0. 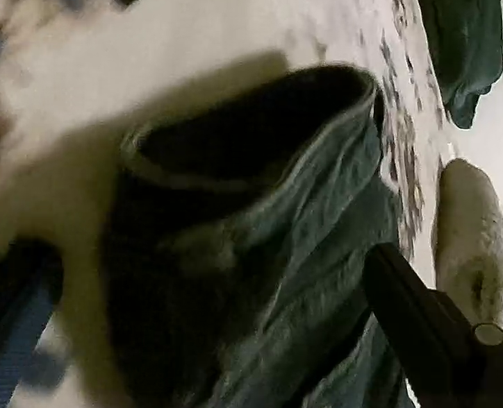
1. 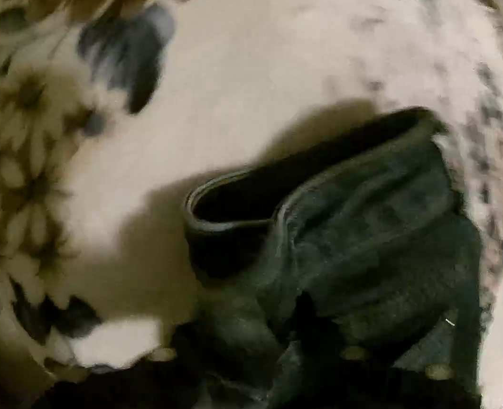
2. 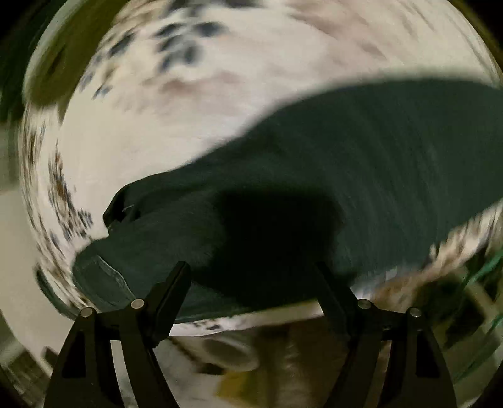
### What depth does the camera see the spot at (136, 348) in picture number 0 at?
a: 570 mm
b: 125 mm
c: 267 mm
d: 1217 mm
b

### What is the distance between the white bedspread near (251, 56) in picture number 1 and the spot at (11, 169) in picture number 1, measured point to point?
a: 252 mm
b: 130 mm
b

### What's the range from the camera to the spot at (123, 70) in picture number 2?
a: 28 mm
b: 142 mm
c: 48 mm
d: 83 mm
b

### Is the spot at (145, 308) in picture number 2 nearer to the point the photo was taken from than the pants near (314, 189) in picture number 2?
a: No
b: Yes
b

